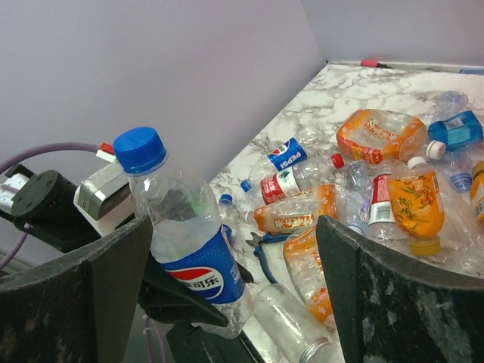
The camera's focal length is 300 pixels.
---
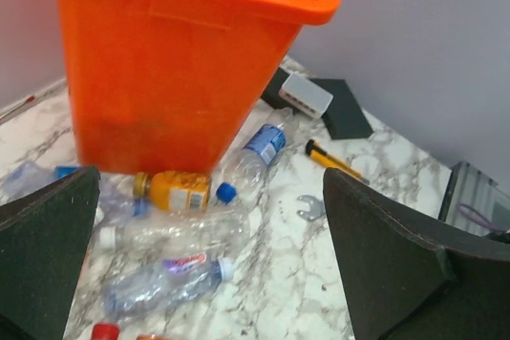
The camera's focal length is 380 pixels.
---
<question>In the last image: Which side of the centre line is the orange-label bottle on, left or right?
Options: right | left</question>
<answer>left</answer>
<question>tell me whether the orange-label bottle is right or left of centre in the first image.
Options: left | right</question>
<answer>right</answer>
